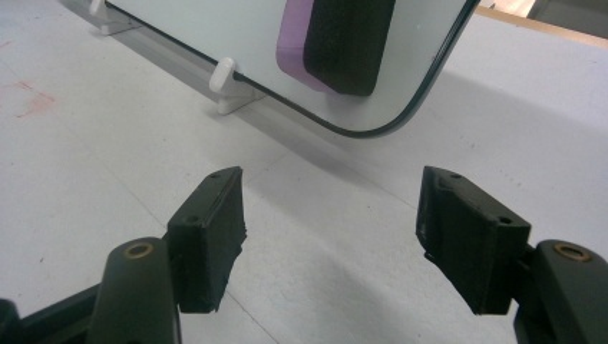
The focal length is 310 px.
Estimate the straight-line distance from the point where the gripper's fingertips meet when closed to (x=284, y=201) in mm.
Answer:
54

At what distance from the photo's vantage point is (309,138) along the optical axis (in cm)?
19.6

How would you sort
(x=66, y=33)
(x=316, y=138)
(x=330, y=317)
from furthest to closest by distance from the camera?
(x=66, y=33)
(x=316, y=138)
(x=330, y=317)

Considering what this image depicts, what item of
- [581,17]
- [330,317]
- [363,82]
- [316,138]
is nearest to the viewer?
[330,317]

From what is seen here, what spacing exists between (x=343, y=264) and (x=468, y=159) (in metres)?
0.107

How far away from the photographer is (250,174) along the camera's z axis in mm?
174

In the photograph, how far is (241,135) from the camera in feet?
0.643

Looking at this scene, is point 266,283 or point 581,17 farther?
point 581,17

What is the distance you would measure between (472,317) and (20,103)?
0.961ft

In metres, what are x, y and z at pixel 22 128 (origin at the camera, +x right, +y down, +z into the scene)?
(-0.176, -0.027, 0.194)

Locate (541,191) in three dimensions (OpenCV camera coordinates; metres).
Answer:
(0.133, 0.011, 0.173)

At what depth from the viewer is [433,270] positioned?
13.9 cm

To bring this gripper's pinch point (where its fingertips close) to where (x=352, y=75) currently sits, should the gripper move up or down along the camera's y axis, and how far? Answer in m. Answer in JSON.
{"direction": "up", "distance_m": 0.049}

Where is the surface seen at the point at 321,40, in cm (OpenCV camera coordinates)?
(0.8, -5.4, 12.8)

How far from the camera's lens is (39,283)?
0.423 ft

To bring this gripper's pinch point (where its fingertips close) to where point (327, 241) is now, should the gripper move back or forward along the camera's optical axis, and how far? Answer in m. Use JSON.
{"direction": "forward", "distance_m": 0.035}

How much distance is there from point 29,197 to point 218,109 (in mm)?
111

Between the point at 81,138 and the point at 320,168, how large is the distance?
0.482ft

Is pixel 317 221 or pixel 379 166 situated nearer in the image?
pixel 317 221

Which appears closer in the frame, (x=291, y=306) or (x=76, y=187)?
(x=291, y=306)

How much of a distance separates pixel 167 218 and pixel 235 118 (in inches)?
3.26

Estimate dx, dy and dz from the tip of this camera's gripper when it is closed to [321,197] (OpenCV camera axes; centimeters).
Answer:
(0.1, 0.7, 5.2)

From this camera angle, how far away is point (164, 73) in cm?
24.1

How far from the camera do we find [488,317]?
0.126 metres

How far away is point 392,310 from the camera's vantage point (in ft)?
0.416

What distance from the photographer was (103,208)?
0.155 meters
